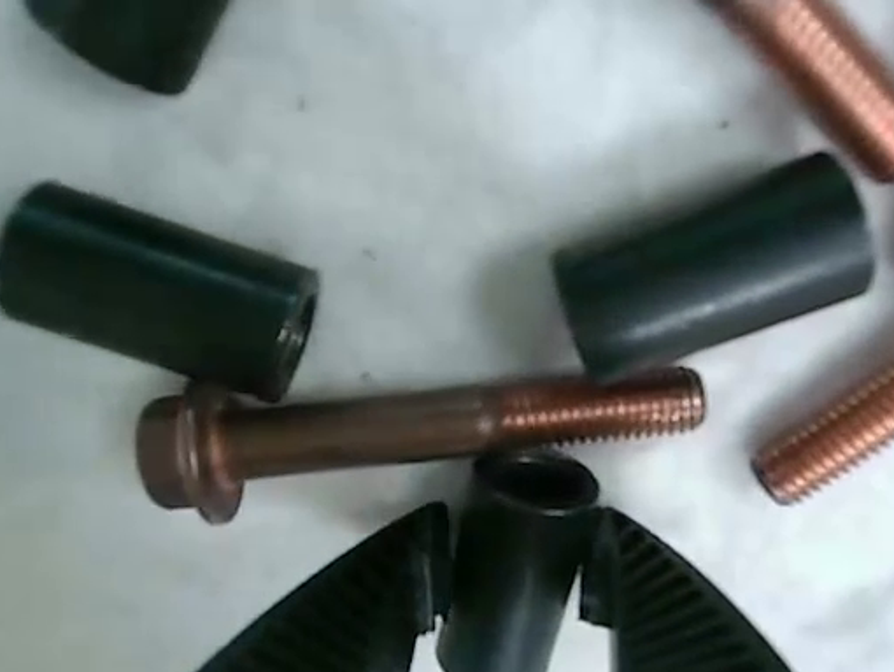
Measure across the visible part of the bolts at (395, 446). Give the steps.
Actual size ~ 7.0 cm
Opposite edges: (137, 456), (623, 439)
Size in the image = sqrt((623 - 137)**2 + (456 - 439)**2) = 486 px
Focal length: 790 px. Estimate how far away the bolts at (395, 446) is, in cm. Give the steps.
Depth = focal length * actual size / size in the image = 790 * 7.0 / 486 = 11.4 cm
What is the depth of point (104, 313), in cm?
10.7
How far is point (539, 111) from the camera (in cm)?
10.2
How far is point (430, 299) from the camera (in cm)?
11.3
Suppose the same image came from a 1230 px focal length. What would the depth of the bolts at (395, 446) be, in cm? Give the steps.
Depth = focal length * actual size / size in the image = 1230 * 7.0 / 486 = 17.7 cm
